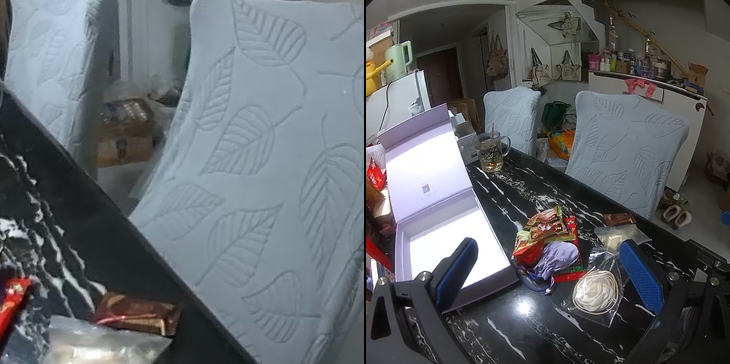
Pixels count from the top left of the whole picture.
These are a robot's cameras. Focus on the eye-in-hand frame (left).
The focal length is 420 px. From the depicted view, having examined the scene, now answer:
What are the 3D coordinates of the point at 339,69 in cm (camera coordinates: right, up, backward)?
(20.2, 14.8, -50.4)

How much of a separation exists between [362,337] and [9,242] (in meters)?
1.175

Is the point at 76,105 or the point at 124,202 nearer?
the point at 76,105

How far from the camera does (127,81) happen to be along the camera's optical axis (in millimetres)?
2217

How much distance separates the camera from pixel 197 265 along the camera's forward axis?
614 millimetres

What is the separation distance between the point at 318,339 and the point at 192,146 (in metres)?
0.340

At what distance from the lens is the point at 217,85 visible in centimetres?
62.4

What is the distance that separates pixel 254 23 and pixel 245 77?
0.085 m

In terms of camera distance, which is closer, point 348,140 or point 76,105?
point 348,140

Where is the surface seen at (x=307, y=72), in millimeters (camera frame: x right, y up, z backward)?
(167, 149, -536)

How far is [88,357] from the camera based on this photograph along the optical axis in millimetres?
256

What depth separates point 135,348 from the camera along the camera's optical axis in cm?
26.5

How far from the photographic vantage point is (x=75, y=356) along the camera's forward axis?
0.841 feet

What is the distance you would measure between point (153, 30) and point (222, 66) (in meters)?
1.663

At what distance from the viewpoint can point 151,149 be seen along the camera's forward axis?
6.439 ft

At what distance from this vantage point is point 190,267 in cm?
62.3

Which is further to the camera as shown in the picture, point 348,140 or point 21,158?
point 21,158
